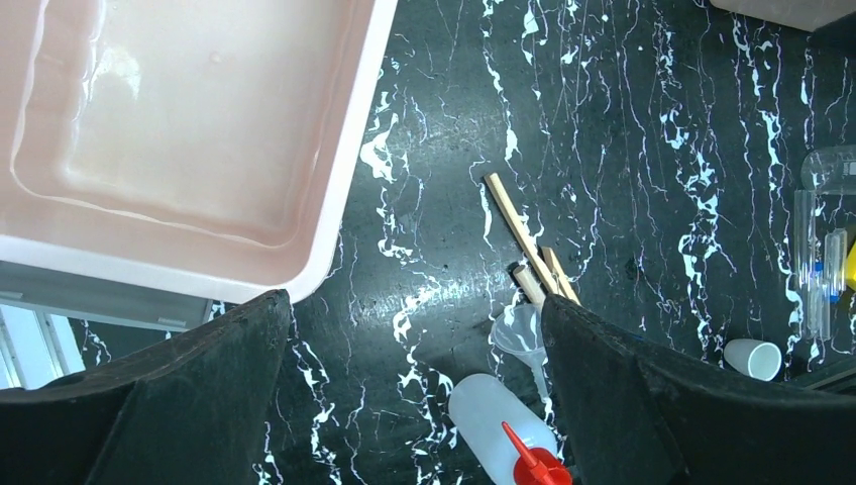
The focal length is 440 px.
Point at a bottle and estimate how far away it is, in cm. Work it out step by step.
Position in the image: (486, 406)
Endpoints: (477, 458), (537, 416)
Size in the image = sqrt((537 - 477)^2 + (458 - 416)^2) = 73 px
Real size ≈ 5.8 cm
Depth = focal length * real size / size in the image = 440 * 5.8 / 73 = 35.0 cm
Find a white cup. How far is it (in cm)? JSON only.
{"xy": [753, 356], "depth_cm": 46.5}
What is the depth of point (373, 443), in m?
0.40
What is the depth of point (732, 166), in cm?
47.4
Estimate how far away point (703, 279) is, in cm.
48.2
